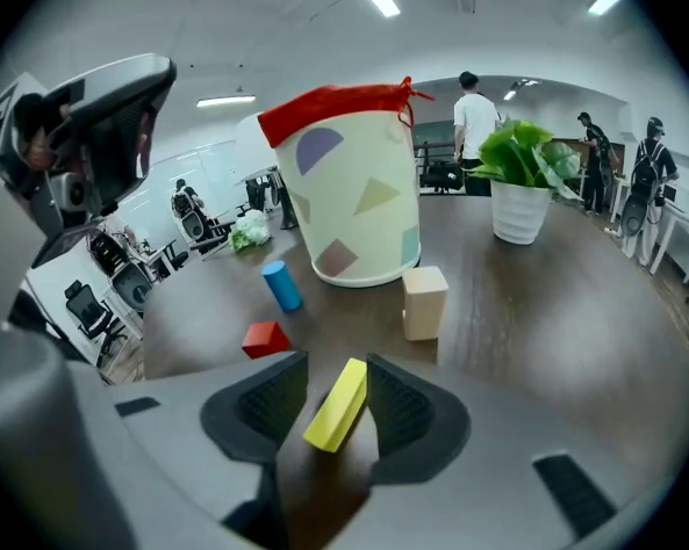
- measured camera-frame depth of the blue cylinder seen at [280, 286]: 19.7 cm
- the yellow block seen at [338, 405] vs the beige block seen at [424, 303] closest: the yellow block
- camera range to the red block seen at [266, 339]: 14.6 cm
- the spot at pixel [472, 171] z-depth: 23.2 cm
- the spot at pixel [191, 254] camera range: 311.1 cm
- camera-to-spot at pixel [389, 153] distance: 14.6 cm
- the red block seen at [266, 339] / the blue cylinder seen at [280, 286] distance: 6.9 cm
